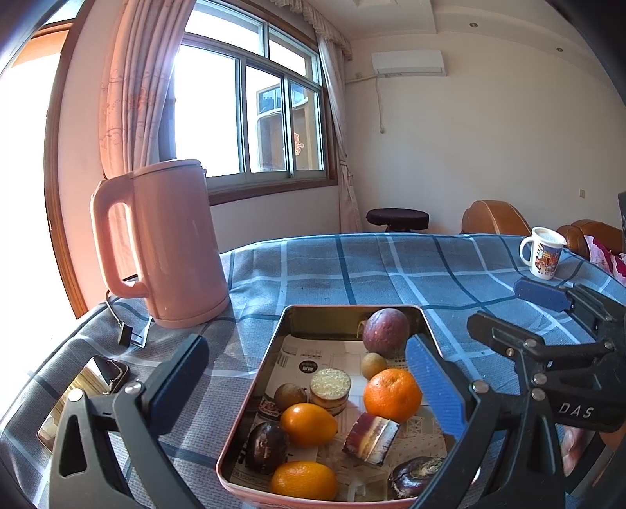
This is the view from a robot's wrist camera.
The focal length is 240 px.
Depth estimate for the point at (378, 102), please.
206.3 cm, roughly.

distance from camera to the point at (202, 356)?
Estimated at 9.9 cm.

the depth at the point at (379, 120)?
Estimated at 214.8 cm.

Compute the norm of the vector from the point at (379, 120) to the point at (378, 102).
It comes to 22.2 cm.

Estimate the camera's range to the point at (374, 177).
241.8 cm or so.

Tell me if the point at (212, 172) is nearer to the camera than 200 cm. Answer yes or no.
Yes.

